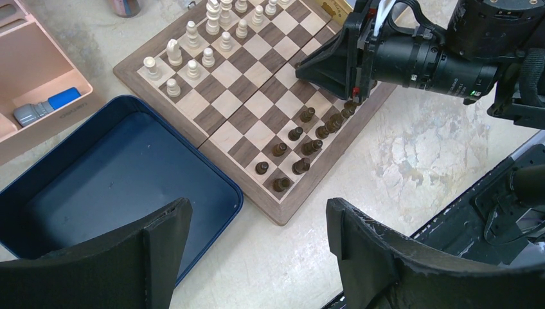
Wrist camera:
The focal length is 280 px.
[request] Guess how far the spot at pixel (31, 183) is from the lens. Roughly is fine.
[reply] About 28 cm from the camera.
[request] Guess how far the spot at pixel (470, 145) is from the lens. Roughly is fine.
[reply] About 47 cm from the camera.
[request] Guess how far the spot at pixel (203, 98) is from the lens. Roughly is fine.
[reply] About 35 cm from the camera.
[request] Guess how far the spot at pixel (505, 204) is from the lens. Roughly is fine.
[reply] About 44 cm from the camera.
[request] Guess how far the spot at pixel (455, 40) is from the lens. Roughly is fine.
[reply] About 23 cm from the camera.
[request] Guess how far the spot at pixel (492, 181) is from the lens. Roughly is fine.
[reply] About 46 cm from the camera.
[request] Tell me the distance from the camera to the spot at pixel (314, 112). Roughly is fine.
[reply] 38 cm, roughly.
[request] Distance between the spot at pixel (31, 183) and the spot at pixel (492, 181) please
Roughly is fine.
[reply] 64 cm
